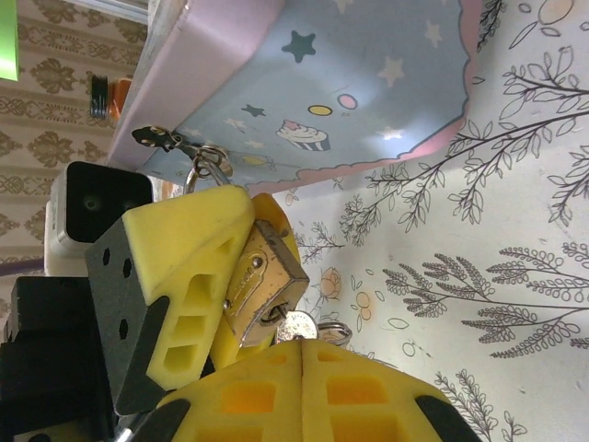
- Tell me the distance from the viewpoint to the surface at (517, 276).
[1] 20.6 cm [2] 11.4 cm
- [2] 11.4 cm
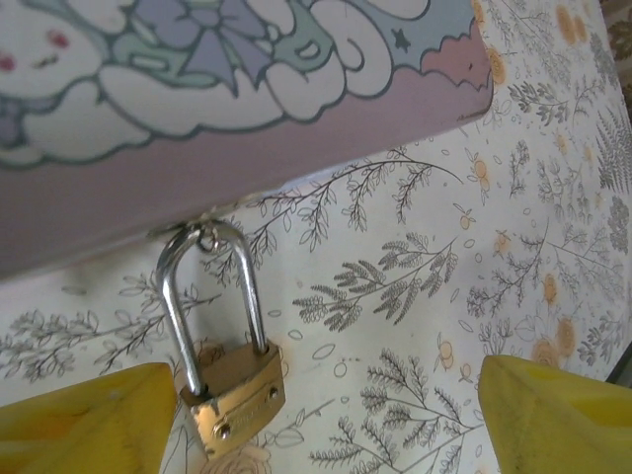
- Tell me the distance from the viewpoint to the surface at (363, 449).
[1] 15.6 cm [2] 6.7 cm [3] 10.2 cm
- [1] 15.6 cm
